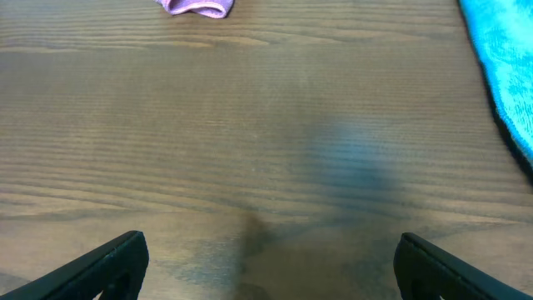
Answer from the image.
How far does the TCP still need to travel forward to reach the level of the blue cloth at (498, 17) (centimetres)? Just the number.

21.9

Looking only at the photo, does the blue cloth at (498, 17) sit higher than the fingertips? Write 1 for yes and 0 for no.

1

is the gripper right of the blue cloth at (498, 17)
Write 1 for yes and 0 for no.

0

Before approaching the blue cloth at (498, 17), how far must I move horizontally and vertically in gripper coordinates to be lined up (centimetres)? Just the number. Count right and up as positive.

22.2, 7.3

